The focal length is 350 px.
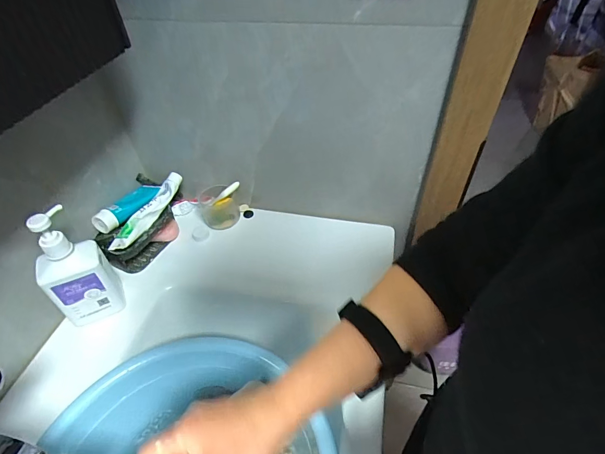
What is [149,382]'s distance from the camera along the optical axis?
499mm

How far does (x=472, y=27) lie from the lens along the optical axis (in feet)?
1.32

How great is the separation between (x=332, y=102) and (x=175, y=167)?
0.36 m

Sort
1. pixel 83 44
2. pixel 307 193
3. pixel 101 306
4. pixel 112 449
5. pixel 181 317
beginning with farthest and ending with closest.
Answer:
pixel 307 193 → pixel 181 317 → pixel 101 306 → pixel 112 449 → pixel 83 44

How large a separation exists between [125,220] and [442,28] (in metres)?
0.58

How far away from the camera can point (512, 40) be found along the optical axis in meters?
0.41

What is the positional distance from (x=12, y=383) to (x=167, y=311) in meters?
0.22

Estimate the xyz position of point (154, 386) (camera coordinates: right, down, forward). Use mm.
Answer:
(-215, 232, 507)

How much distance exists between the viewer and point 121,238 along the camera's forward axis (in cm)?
58.7

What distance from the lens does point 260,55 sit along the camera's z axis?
1.796 feet

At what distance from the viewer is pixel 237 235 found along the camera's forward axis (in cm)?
69.4

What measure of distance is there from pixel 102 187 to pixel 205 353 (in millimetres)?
398

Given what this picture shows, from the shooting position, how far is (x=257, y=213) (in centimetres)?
72.5

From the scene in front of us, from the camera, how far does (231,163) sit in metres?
0.68

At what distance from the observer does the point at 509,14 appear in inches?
15.39

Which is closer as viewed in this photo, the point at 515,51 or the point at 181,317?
the point at 515,51

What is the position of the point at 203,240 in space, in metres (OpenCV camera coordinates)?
(-0.193, 0.027, 0.675)

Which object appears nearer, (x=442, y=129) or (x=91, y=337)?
(x=442, y=129)

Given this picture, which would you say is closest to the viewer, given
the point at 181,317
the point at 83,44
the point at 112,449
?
the point at 83,44

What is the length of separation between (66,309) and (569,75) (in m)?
2.72

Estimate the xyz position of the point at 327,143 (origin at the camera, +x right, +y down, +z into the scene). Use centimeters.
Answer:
(4.3, -14.3, 59.7)

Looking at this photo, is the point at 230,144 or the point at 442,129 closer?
the point at 442,129

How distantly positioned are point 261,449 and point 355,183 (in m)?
0.47
